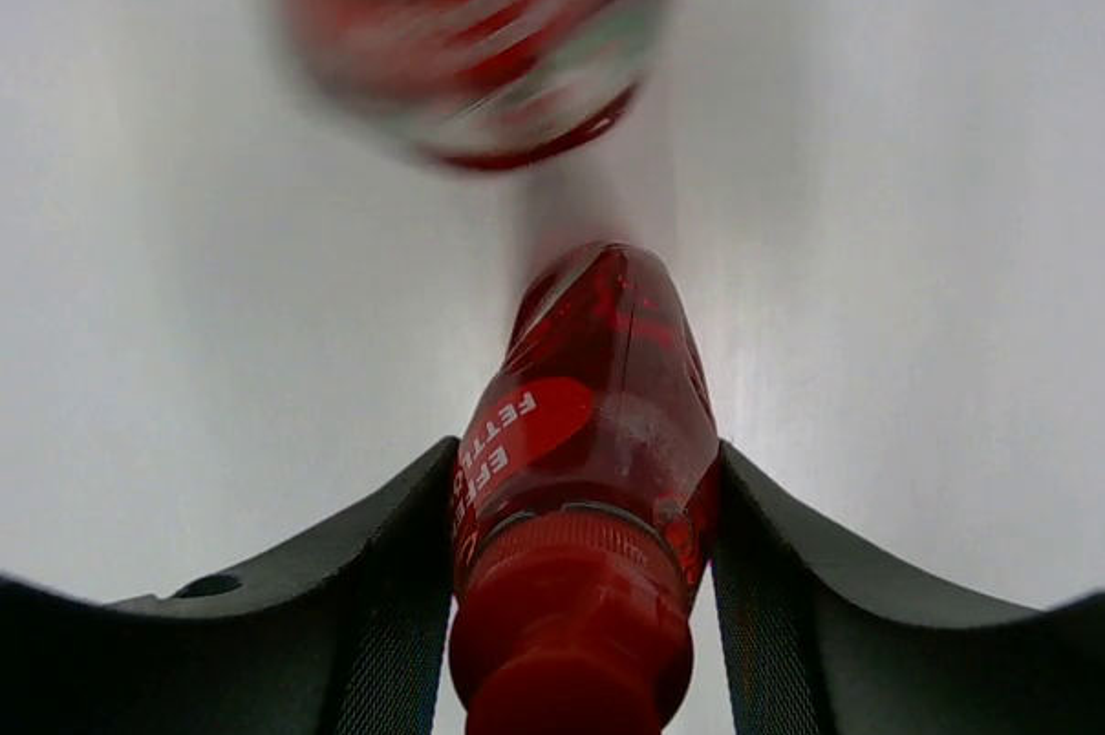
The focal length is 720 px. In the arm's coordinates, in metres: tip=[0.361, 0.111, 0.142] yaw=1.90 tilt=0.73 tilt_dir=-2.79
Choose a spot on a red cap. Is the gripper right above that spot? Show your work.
Red cap: at (571, 637)
Spot straight below the gripper: (587, 447)
Gap right in the image ≈ 0.000 m
Gap up in the image ≈ -0.003 m
Image right, in the arm's axes = (cos(yaw), sin(yaw)) = (cos(1.90), sin(1.90)) = (-0.323, 0.946)
Image up, in the arm's axes = (-sin(yaw), cos(yaw)) = (-0.946, -0.323)
Move = gap right * image right + gap up * image up = 0.000 * (-0.323, 0.946) + (-0.003) * (-0.946, -0.323) = (0.003, 0.001) m
New position = tip + move = (0.361, 0.111) + (0.003, 0.001) = (0.364, 0.112) m
Length of the move = sqrt(0.003^2 + 0.001^2) = 0.003 m
Lined up (within 0.02 m)? 0.003 < 0.02, so yes
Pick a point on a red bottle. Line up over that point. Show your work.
Red bottle: at (582, 489)
Spot straight below the gripper: (587, 447)
Gap right in the image ≈ 0.000 m
Gap up in the image ≈ 0.007 m (measured parallel to the ground, though from here the point appears below the landing spot)
Image right, in the arm's axes = (cos(yaw), sin(yaw)) = (cos(1.90), sin(1.90)) = (-0.323, 0.946)
Image up, in the arm's axes = (-sin(yaw), cos(yaw)) = (-0.946, -0.323)
Move = gap right * image right + gap up * image up = 0.000 * (-0.323, 0.946) + 0.007 * (-0.946, -0.323) = (-0.007, -0.002) m
New position = tip + move = (0.361, 0.111) + (-0.007, -0.002) = (0.354, 0.109) m
Length of the move = sqrt((-0.007)^2 + (-0.002)^2) = 0.007 m
Lined up to begin with (within 0.02 m)? 0.007 < 0.02, so yes
